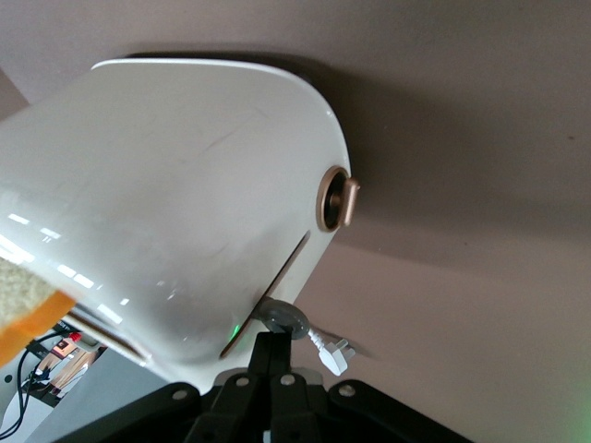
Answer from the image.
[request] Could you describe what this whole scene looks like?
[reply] A glossy white appliance-like object with rounded corners and copper-coloured trim fills much of the view, resting against a plain grey-beige surface. Black gripper parts reach in from the bottom, close to a grey piece with a white plug-like end. At the left edge there is something pale with an orange edge, and some dark cables below it.
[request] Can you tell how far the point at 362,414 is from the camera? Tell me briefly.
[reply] Approximately 9.2 centimetres.
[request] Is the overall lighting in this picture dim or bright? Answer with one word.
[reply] Dim
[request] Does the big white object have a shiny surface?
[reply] Yes, its glossy surface shows bright reflections.
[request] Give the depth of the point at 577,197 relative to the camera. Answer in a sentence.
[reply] The camera is 18.4 centimetres from the point at 577,197.
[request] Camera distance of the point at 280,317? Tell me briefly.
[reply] About 15.6 centimetres.
